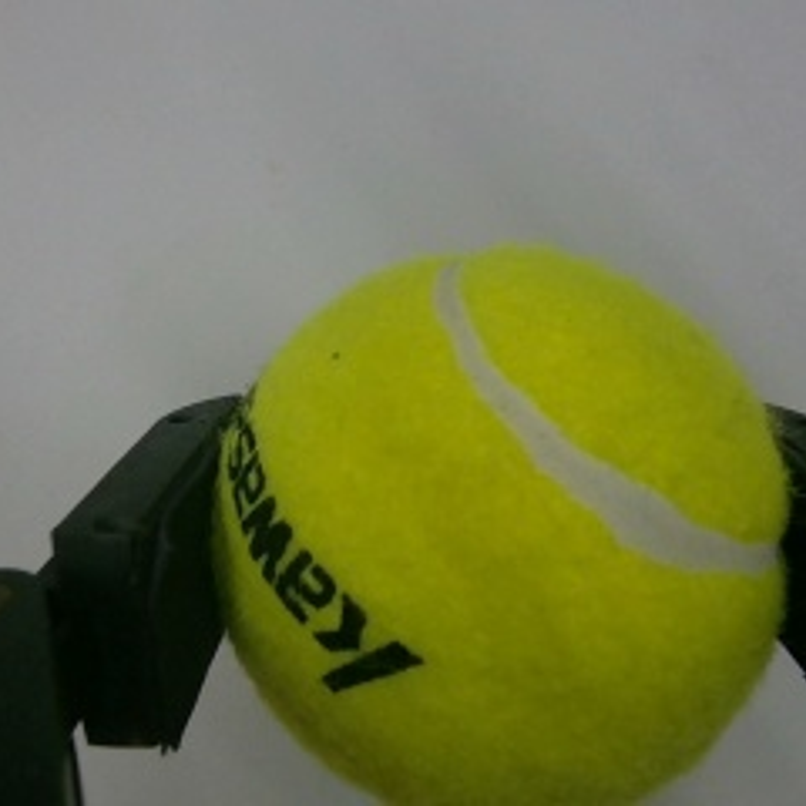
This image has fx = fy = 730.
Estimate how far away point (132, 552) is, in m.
0.07
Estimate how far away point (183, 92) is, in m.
0.16
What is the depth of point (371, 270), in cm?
15.7
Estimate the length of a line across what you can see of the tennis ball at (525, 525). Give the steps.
Physical size ≈ 5.7 cm
Endpoints: (219, 525), (784, 525)
Size in pixels = 784 - 219 = 565 px
